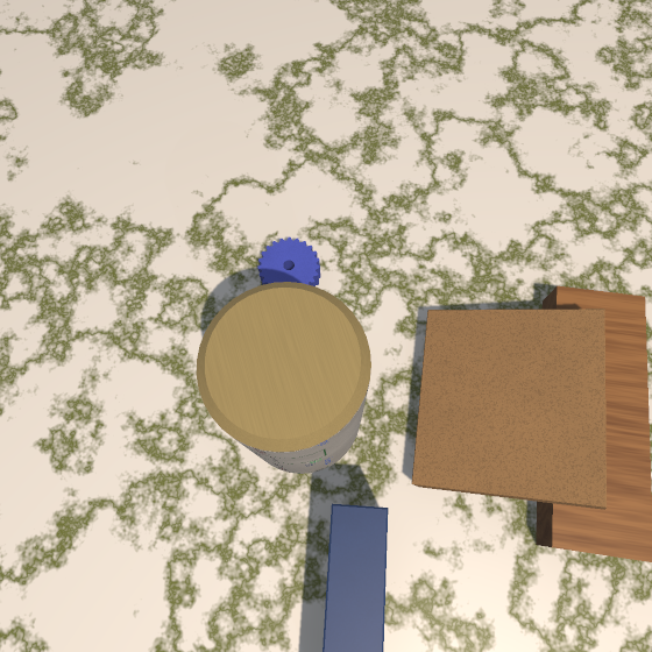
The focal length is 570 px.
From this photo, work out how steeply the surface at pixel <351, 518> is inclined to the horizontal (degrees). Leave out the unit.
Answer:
0
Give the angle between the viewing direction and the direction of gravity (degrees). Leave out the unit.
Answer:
18
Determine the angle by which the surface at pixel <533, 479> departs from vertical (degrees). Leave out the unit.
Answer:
69
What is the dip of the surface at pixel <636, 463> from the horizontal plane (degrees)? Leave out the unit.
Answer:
0
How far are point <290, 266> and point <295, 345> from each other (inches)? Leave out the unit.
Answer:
6
